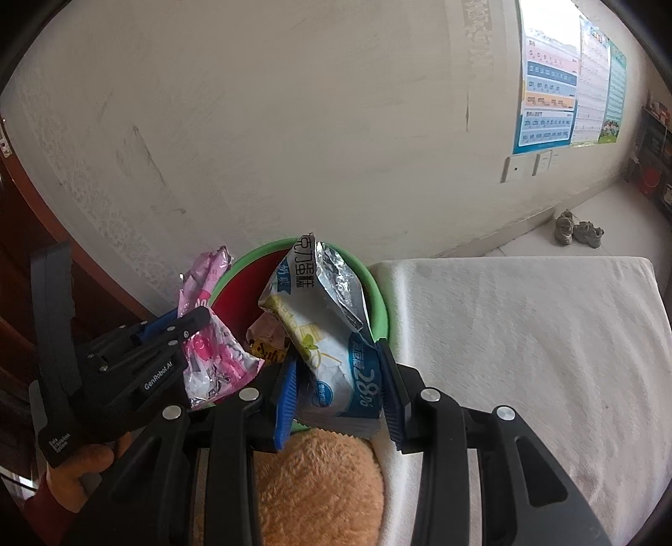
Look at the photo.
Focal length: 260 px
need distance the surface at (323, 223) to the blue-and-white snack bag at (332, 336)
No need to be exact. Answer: 18 in
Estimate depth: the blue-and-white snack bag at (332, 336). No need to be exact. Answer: 4 in
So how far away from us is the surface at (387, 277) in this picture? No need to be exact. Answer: 12 in
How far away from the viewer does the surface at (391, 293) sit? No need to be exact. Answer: 11 in
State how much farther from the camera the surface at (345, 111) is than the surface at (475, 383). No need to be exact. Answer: 6 in
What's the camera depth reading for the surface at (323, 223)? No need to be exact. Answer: 21 in
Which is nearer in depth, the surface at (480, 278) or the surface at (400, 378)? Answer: The surface at (400, 378)
